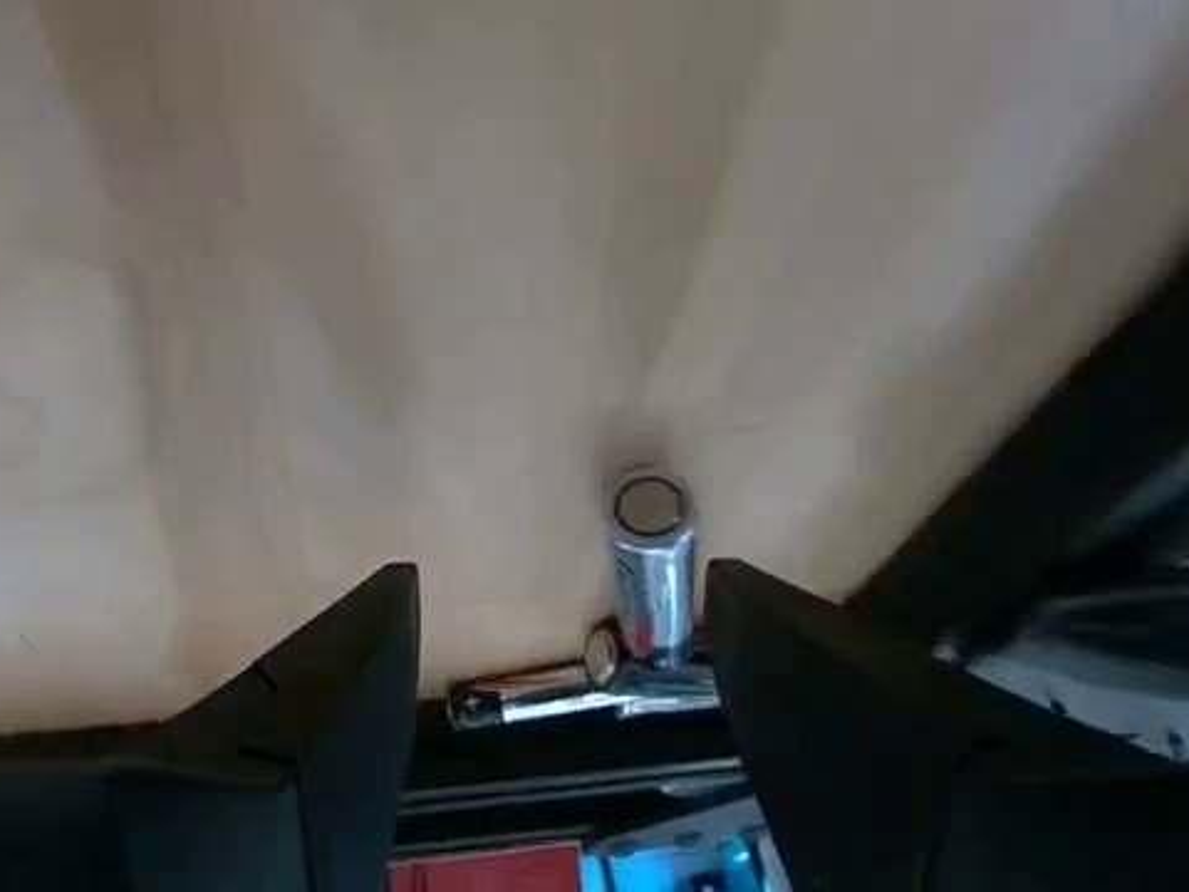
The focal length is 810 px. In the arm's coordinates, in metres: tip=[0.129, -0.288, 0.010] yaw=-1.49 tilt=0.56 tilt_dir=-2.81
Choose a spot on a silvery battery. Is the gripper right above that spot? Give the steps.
Silvery battery: pixel (650, 568)
Spot straight below the gripper: (539, 499)
Error right in the picture: about 0.015 m
Error up in the picture: about -0.008 m
Picture right, in the arm's axes = (cos(yaw), sin(yaw)) = (cos(-1.49), sin(-1.49)) = (0.081, -0.997)
Picture up, in the arm's axes = (-sin(yaw), cos(yaw)) = (0.997, 0.081)
Move = error right * picture right + error up * picture up = 0.015 * (0.081, -0.997) + (-0.008) * (0.997, 0.081) = (-0.007, -0.016) m
Target = tip + move = (0.129, -0.288) + (-0.007, -0.016) = (0.122, -0.304) m
Distance to move = sqrt((-0.007)^2 + (-0.016)^2) = 0.017 m
Lined up (within 0.02 m)? 0.017 < 0.02, so yes
